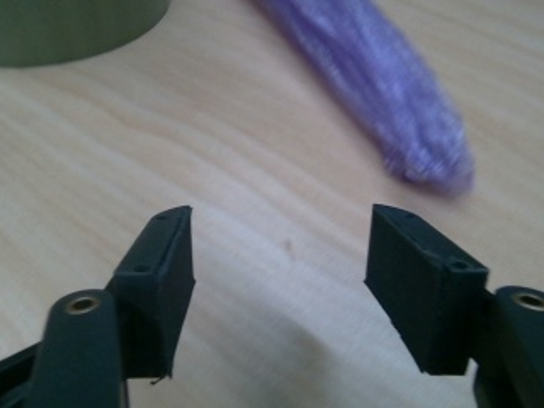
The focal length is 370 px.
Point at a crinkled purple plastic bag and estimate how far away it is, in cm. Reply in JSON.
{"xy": [376, 73], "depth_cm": 18.1}
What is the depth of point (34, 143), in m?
0.16
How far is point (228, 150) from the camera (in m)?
0.17
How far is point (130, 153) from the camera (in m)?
0.16
